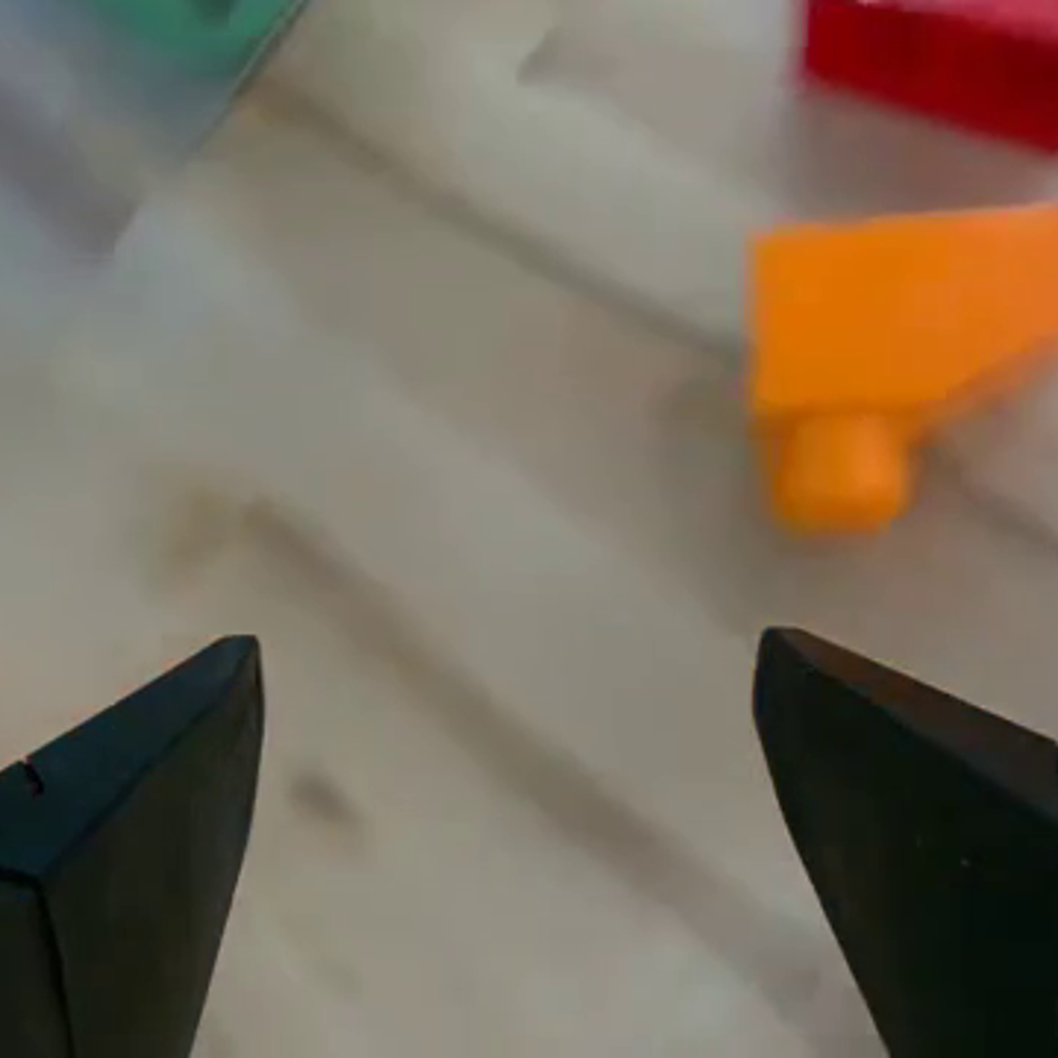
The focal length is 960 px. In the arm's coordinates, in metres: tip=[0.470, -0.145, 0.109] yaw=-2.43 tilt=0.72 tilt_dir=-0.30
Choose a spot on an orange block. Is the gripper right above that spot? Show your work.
Orange block: pixel (915, 318)
Going straight down, the gripper lands at: (705, 715)
Offset right in the picture ≈ 0.049 m
Offset up in the picture ≈ 0.072 m
Picture right, in the arm's axes = (cos(yaw), sin(yaw)) = (cos(-2.43), sin(-2.43)) = (-0.757, -0.653)
Picture up, in the arm's axes = (-sin(yaw), cos(yaw)) = (0.653, -0.757)
Move = offset right × picture right + offset up × picture up = 0.049 × (-0.757, -0.653) + 0.072 × (0.653, -0.757) = (0.010, -0.087) m
Goal = tip + move = (0.470, -0.145) + (0.010, -0.087) = (0.480, -0.232) m
Length of the move = √(0.010² + (-0.087)²) = 0.088 m
Lined up (within 0.02 m)? 0.088 ≥ 0.02, so no
